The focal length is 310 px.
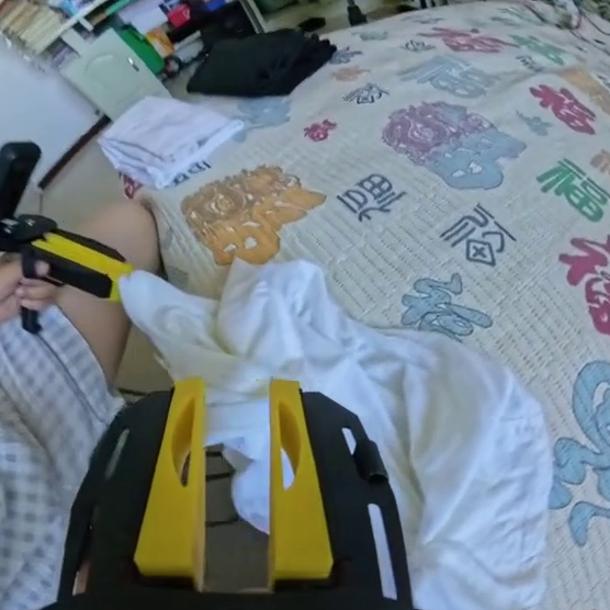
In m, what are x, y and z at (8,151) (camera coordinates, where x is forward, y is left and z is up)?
(0.175, 0.233, 0.154)

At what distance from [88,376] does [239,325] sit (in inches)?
8.52

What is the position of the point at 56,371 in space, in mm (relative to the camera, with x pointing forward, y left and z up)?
(275, 284, -61)

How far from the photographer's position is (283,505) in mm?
63

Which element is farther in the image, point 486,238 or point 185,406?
point 486,238

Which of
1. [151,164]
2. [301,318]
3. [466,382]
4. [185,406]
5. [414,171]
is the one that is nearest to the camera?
[185,406]

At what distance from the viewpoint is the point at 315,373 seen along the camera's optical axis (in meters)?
0.240

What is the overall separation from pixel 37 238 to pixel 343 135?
0.393 meters

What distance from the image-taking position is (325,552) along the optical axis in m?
0.052

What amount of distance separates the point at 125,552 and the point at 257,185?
1.426 feet

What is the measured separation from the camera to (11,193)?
196 mm

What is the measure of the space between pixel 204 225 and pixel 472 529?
439 millimetres

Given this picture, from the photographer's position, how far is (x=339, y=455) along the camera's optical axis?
8.1 cm

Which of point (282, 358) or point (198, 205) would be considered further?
point (198, 205)

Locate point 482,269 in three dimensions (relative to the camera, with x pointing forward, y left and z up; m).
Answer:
(0.287, -0.172, 0.042)

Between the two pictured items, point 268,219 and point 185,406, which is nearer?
point 185,406

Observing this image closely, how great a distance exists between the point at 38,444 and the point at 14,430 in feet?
0.106

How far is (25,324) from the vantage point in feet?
0.815

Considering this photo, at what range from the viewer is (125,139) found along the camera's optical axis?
490 mm

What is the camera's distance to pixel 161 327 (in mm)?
229

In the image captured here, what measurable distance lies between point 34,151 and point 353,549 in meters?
0.347

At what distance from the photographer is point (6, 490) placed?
151mm

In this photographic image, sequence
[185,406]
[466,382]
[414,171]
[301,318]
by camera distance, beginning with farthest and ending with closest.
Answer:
[414,171], [301,318], [466,382], [185,406]
